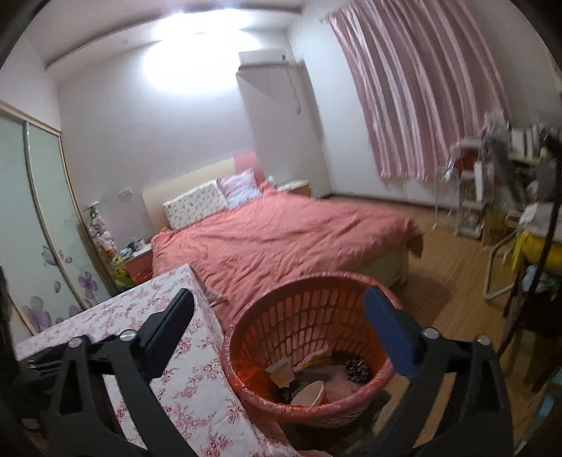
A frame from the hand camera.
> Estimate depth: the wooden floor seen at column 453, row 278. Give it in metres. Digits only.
1.06
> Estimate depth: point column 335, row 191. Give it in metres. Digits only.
3.28
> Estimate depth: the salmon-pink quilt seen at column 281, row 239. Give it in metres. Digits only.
1.28
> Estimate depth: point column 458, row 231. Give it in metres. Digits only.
1.42
